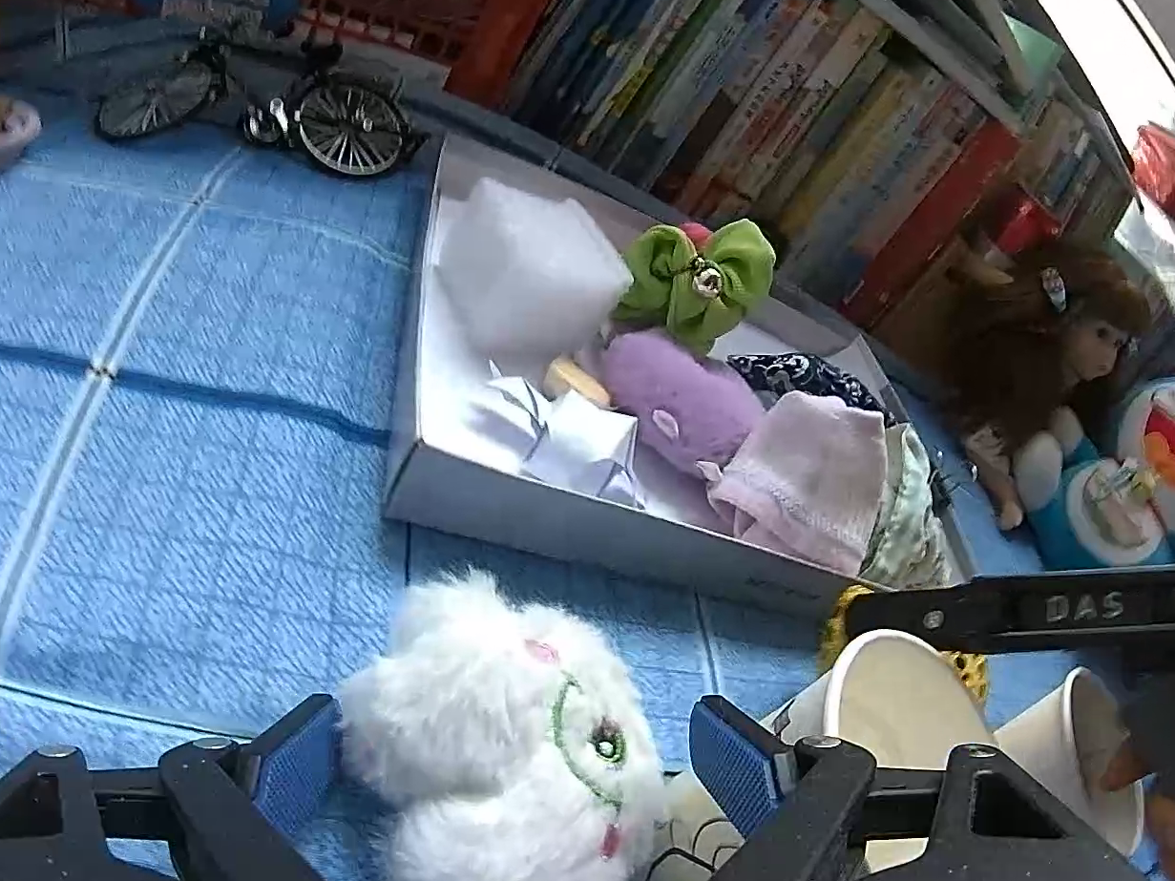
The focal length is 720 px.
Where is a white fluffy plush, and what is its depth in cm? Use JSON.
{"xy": [496, 742], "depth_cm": 13.7}
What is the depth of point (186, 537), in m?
0.180
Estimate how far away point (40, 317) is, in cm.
19.1
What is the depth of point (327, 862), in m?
0.150
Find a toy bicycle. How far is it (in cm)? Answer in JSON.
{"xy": [298, 115], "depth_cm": 31.3}
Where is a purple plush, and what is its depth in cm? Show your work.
Position in the image: (678, 402)
Edge pixels: (608, 346), (739, 446)
Size in the image = √((739 - 608)² + (446 - 346)²) = 165 px
Actual size ≈ 6.7 cm
Depth = focal length × actual size / size in the image = 720 × 6.7 / 165 = 29.2 cm
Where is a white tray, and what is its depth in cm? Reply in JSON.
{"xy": [572, 526], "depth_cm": 21.9}
